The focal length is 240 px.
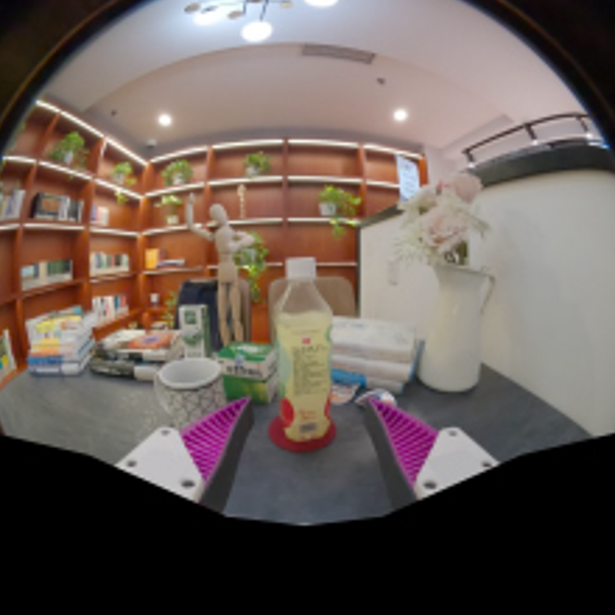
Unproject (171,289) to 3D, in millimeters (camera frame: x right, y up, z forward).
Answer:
(-1524, 199, 2444)

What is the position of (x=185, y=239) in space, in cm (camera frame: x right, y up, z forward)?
(-130.8, 73.3, 232.5)

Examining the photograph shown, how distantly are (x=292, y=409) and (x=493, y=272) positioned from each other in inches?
18.90

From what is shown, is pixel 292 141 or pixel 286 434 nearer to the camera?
pixel 286 434

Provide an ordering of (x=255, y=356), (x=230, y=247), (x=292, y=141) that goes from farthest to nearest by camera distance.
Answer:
(x=292, y=141) > (x=230, y=247) > (x=255, y=356)

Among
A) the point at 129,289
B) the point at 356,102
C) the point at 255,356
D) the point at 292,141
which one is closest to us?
the point at 255,356

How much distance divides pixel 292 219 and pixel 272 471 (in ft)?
7.498

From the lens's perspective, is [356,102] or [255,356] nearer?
[255,356]

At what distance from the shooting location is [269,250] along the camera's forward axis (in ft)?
7.996

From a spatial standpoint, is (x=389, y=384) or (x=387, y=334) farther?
(x=387, y=334)

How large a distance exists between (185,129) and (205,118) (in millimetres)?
291

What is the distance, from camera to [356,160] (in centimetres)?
231.7

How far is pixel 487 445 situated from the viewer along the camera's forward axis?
7.77 inches

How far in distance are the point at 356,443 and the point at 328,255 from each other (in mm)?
2344

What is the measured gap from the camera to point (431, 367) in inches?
14.72

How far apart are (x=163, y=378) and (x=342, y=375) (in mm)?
284

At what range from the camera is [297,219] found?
2.259 m

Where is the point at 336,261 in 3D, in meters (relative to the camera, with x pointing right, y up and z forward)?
(0.306, 0.481, 2.509)

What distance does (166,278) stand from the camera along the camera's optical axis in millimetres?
2413

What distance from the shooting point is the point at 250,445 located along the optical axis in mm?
262

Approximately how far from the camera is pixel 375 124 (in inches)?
76.94

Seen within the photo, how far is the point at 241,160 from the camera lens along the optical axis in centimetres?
221.9

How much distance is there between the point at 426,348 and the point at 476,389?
0.130m
